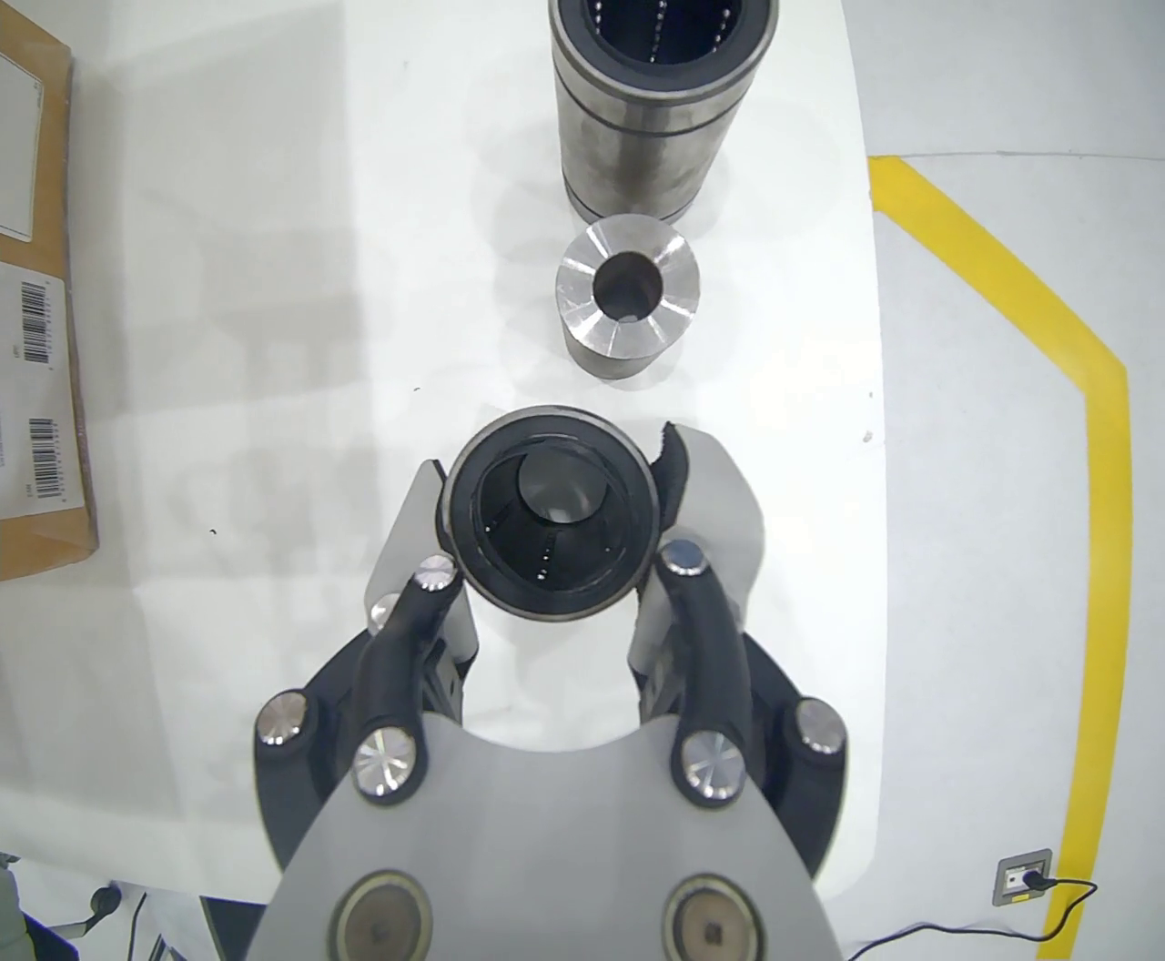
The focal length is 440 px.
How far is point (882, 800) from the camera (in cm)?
74.3
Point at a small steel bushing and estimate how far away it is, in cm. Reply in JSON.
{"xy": [628, 305], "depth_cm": 11.9}
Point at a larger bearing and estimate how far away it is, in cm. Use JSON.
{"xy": [659, 100], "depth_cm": 9.0}
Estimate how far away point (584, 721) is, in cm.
17.5
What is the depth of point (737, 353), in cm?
16.0
